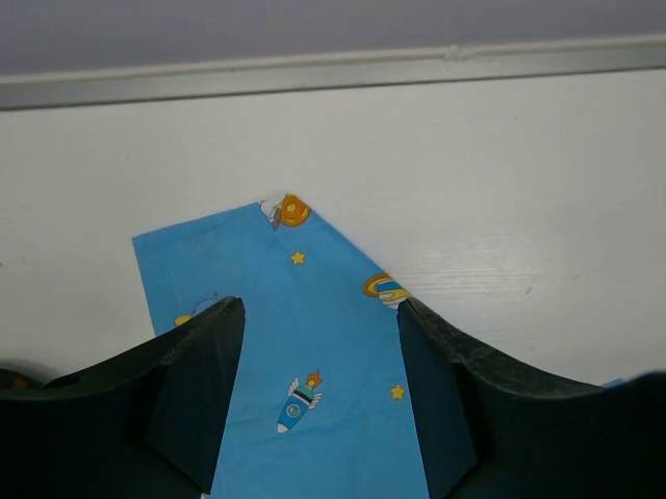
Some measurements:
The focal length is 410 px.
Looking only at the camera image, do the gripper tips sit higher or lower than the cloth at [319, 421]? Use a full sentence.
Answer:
The gripper tips are higher in the camera image.
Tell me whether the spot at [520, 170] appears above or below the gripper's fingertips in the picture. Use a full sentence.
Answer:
In the picture, the spot at [520, 170] is above the gripper's fingertips.
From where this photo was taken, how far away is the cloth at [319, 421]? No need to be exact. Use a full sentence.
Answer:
Looking through the camera, the cloth at [319, 421] is about 0.34 m away.
